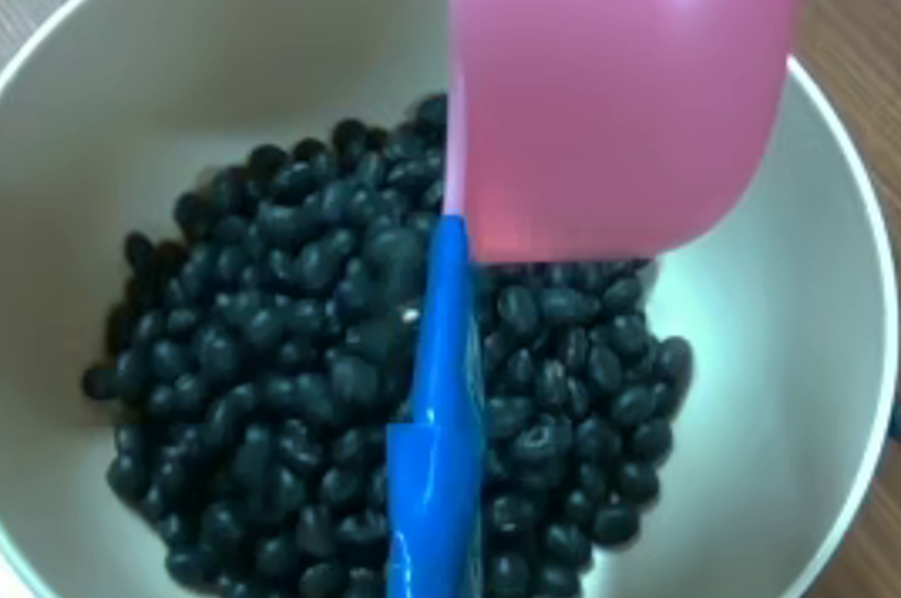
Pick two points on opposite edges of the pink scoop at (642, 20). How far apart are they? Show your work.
Real size ≈ 3.9 cm
Edges: (455, 20), (791, 20)
Size in pixels = 791 - 455 = 336 px
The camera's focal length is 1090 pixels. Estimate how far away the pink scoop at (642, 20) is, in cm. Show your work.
Distance = focal length · real size / size in pixels = 1090 · 3.9 / 336 = 12.7 cm
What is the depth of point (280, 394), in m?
0.222
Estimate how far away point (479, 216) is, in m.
0.135
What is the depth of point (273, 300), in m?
0.233
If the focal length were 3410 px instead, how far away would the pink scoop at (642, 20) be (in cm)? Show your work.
Distance = focal length · real size / size in pixels = 3410 · 3.9 / 336 = 39.6 cm
